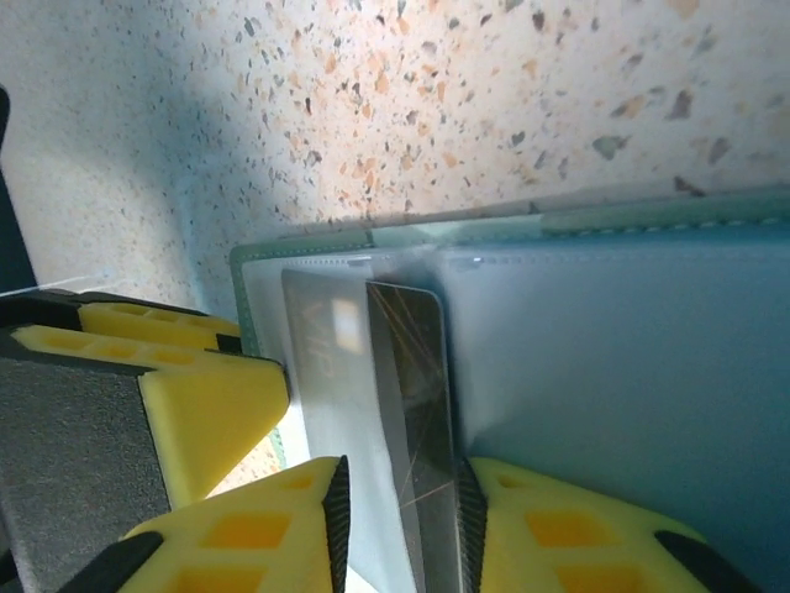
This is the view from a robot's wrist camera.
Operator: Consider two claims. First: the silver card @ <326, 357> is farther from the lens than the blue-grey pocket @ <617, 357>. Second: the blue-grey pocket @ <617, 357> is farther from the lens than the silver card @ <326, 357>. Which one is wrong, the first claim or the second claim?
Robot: the second claim
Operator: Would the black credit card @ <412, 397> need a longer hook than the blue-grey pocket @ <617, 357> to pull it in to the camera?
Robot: yes
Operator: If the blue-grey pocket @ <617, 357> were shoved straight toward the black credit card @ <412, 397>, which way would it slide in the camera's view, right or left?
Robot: left
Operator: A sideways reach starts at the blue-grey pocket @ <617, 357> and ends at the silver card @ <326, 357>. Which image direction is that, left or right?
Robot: left
